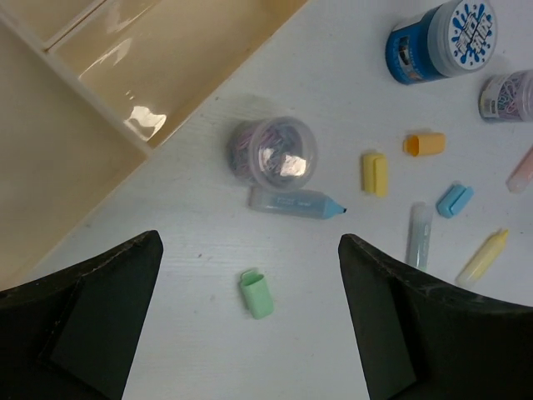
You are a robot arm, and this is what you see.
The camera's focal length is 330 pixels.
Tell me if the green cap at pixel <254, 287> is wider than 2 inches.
No

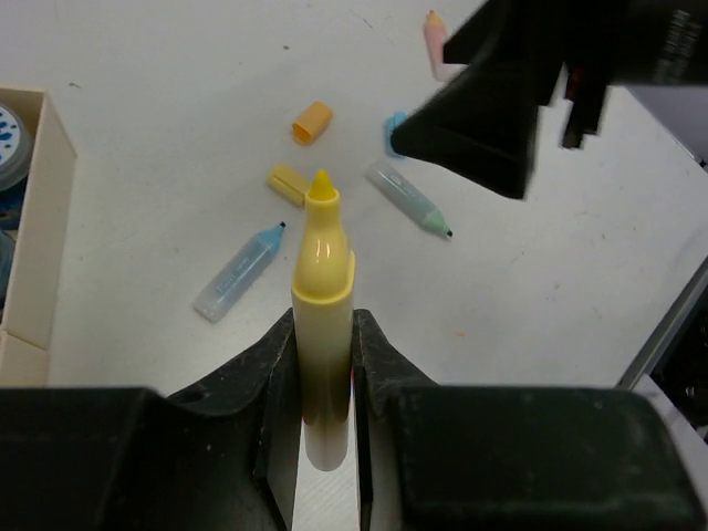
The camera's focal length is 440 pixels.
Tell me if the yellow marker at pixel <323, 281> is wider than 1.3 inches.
No

